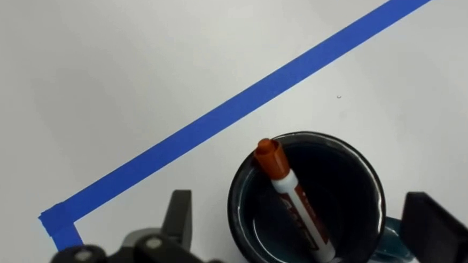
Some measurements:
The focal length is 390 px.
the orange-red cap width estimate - 0.017 metres
